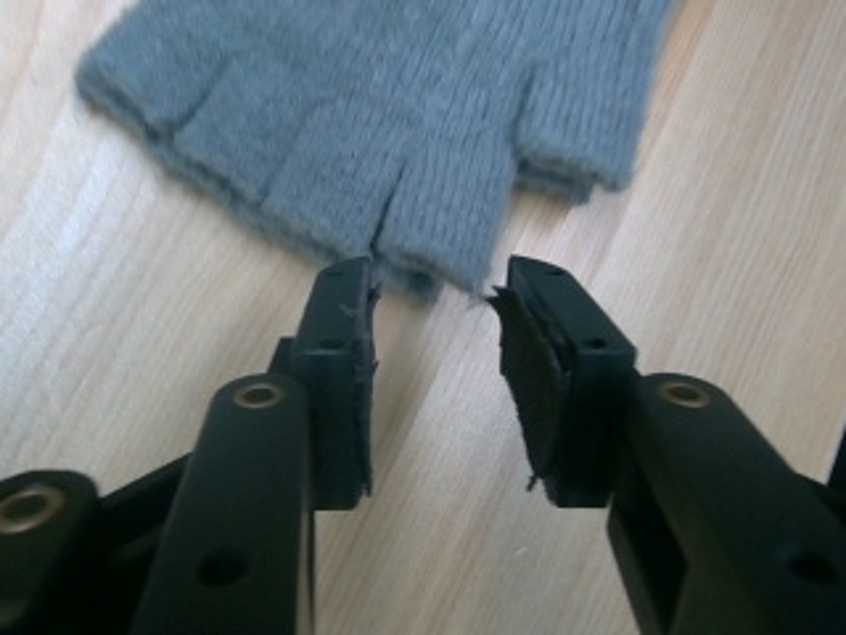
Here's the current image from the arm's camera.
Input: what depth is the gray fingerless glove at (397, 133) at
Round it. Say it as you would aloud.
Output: fourteen centimetres
